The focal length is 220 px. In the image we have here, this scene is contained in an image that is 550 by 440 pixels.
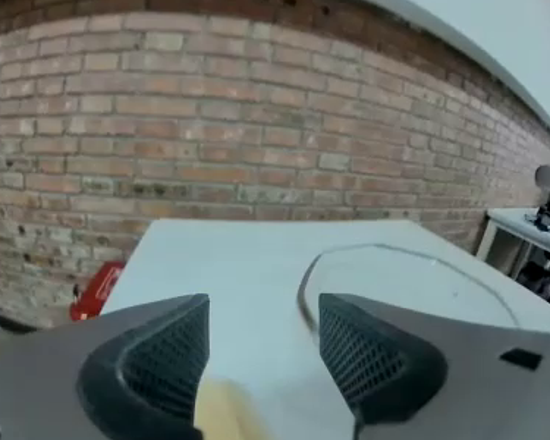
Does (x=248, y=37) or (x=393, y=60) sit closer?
(x=248, y=37)

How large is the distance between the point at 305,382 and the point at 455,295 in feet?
1.100

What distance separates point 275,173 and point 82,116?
59.8cm

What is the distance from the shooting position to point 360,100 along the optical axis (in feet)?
2.035

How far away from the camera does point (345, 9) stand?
487mm

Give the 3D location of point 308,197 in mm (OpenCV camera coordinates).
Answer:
(110, -73, 711)

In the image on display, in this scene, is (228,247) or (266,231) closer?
(228,247)

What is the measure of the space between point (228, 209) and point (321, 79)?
485 mm

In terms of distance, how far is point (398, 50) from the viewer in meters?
0.575

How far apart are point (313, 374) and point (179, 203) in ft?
1.827

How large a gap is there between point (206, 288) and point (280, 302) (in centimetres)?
11.8

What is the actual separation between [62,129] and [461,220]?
1.697 metres

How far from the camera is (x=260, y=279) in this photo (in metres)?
0.375

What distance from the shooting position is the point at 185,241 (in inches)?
17.66

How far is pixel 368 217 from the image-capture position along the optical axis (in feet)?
2.638

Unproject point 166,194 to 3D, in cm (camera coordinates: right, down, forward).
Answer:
(-31.8, -7.0, 60.2)

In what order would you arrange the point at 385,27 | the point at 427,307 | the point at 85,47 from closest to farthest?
the point at 427,307, the point at 85,47, the point at 385,27

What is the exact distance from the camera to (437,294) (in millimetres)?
364

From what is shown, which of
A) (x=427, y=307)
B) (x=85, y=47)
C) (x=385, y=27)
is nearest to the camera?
(x=427, y=307)

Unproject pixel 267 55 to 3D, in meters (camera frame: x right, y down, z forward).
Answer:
(-0.016, -0.454, 0.508)

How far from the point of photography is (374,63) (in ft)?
1.903

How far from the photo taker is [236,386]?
0.670ft

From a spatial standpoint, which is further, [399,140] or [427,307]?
[399,140]
